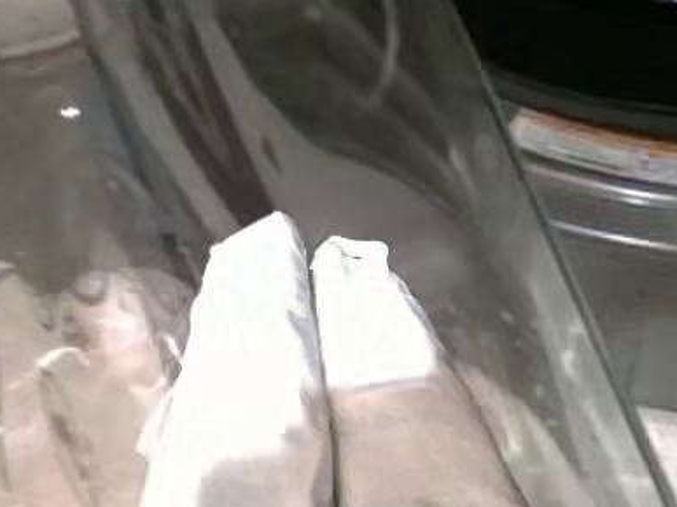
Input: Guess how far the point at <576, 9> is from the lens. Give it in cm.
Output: 61.7
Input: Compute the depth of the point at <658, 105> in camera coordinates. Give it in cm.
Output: 58.8
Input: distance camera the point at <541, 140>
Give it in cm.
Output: 61.0
